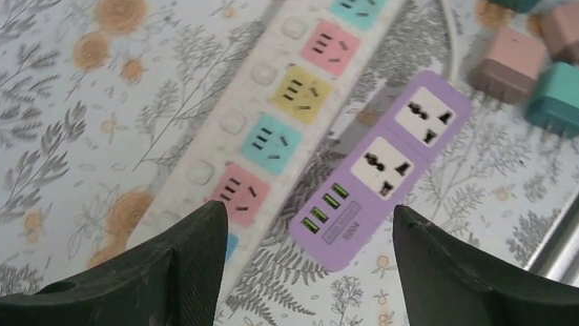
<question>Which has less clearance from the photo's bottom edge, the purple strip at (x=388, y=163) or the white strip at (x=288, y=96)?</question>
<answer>The purple strip.</answer>
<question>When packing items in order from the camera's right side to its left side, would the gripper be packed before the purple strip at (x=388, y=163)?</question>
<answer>No.</answer>
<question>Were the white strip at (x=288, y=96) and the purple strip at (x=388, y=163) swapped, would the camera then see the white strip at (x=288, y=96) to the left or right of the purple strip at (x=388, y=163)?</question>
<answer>Right.</answer>
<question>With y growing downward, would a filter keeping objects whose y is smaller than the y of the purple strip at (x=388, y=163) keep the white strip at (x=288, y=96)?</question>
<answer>Yes.</answer>
